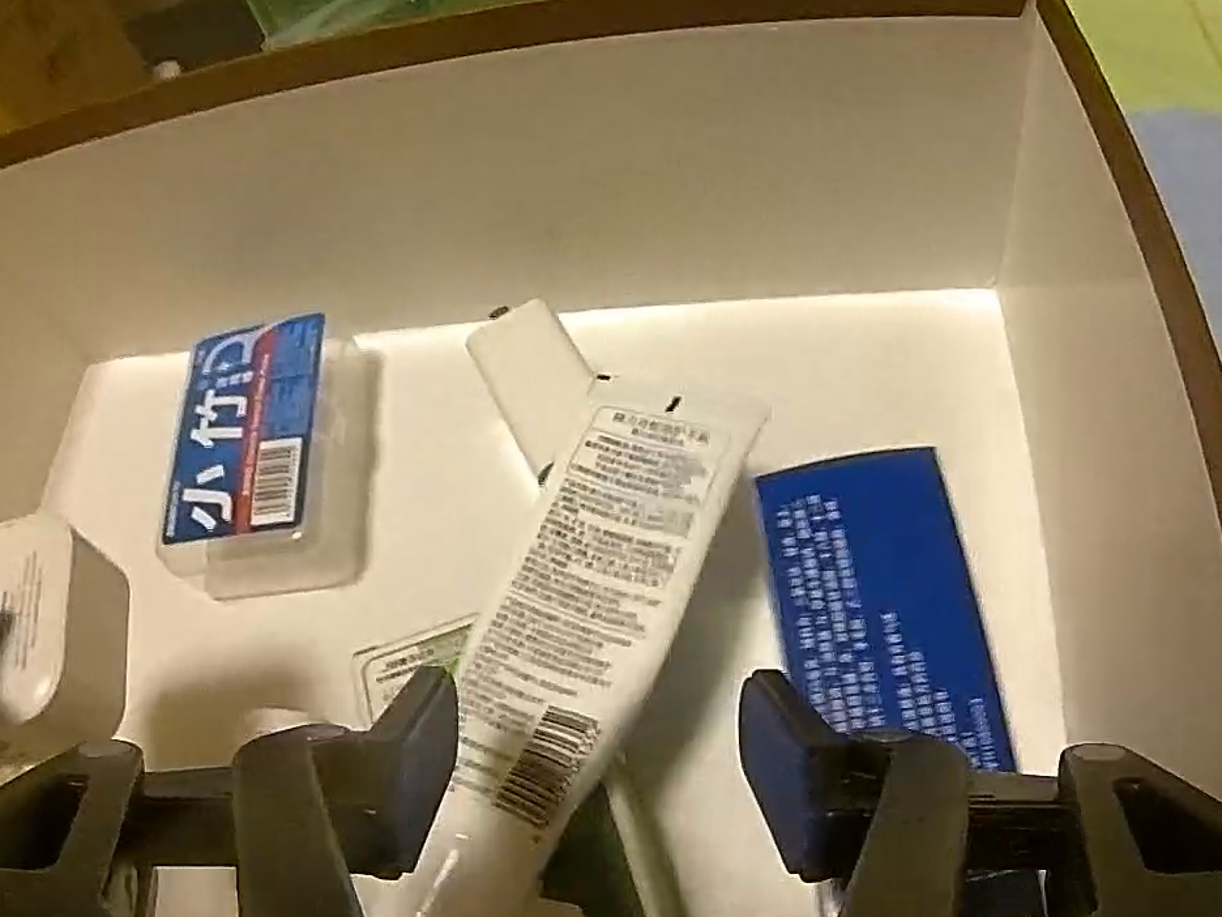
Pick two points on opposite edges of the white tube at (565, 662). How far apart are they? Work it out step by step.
Actual size ~ 4.0 cm
Edge pixels: (478, 622), (643, 698)
Size in the image = sqrt((643 - 478)**2 + (698 - 622)**2) = 182 px
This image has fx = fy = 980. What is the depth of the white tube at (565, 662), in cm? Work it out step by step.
Distance = focal length * actual size / size in the image = 980 * 4.0 / 182 = 21.5 cm
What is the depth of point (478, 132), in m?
0.25
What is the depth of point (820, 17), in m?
0.21
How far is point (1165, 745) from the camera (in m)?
0.15
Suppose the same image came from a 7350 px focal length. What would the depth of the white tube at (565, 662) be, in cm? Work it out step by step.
Distance = focal length * actual size / size in the image = 7350 * 4.0 / 182 = 161.5 cm
